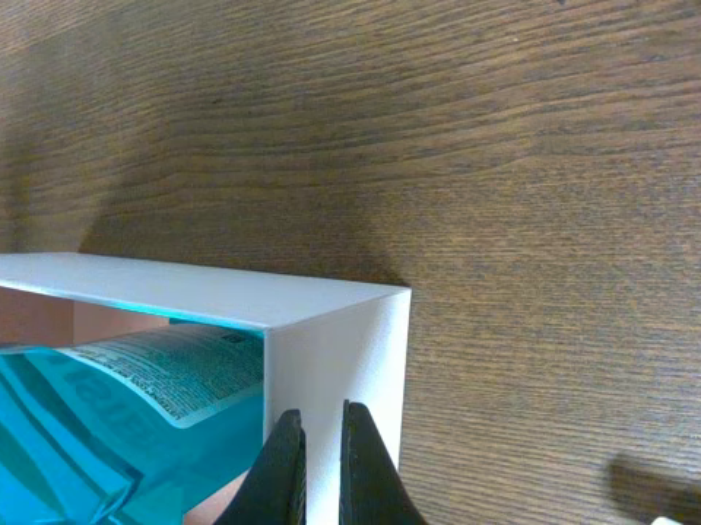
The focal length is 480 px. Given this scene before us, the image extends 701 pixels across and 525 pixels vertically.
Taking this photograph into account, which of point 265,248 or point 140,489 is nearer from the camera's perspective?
point 140,489

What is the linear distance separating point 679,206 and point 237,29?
179mm

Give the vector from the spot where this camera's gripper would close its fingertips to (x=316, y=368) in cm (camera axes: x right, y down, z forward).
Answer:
(0.1, -1.0, 1.7)

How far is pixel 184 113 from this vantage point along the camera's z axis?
0.713ft

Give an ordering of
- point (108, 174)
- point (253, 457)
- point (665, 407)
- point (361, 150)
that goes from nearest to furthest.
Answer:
point (253, 457) < point (665, 407) < point (361, 150) < point (108, 174)

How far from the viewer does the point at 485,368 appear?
167mm

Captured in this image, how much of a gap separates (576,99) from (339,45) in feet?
0.287

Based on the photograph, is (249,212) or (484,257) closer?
(484,257)

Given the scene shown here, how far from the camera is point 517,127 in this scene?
6.33 inches

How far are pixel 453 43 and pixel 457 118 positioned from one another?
0.027 meters

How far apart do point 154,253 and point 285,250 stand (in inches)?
3.04

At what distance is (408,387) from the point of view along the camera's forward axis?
179mm

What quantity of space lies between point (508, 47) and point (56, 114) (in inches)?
9.54

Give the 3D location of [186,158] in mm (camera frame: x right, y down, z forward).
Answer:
(-78, -50, 218)

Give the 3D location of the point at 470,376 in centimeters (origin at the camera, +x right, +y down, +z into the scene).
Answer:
(4.1, 4.0, 17.0)

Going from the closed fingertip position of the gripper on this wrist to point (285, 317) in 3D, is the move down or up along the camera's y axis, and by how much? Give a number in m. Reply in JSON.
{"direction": "up", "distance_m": 0.022}

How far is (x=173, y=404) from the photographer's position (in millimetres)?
107

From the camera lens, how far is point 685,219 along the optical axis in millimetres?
144

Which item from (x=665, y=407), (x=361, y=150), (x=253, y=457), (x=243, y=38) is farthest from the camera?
(x=243, y=38)

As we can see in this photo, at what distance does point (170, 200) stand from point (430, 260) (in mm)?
129

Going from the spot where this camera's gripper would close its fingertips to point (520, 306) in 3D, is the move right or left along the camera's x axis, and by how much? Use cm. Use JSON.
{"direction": "right", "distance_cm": 6.5}

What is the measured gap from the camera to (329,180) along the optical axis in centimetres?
18.8

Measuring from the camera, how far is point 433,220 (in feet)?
0.567

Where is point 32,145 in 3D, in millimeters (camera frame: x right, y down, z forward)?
(-192, -71, 267)

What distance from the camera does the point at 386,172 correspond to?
0.588ft

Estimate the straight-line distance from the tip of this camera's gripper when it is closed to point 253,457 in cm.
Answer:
3.2

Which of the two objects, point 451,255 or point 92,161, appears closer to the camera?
point 451,255
